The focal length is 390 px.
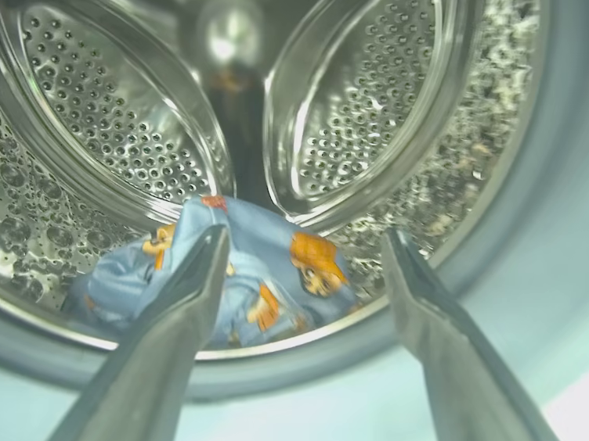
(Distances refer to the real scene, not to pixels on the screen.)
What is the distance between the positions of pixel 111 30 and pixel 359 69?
0.260 metres

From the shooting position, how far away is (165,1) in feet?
1.228

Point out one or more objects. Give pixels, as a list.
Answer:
- bear-printed blue clothes [275,250]

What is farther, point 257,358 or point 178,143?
point 178,143

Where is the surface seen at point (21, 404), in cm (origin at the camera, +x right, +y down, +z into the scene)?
(-13.9, 9.4, 20.5)

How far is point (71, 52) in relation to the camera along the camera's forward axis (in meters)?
0.395

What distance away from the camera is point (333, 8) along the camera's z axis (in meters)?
0.365

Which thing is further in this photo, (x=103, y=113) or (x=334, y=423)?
(x=103, y=113)

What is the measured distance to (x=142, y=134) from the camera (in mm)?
439

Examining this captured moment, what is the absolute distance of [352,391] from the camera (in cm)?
20.4

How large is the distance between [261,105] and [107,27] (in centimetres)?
17.6

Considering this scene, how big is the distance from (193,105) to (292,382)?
0.321 meters

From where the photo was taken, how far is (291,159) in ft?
1.460

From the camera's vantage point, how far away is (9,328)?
227 millimetres

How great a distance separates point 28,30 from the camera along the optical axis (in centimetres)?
38.2

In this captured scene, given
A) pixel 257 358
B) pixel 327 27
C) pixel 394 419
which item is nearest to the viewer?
pixel 394 419

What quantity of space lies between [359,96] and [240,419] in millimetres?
317

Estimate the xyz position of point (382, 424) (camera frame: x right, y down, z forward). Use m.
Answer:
(0.040, 0.093, 0.180)
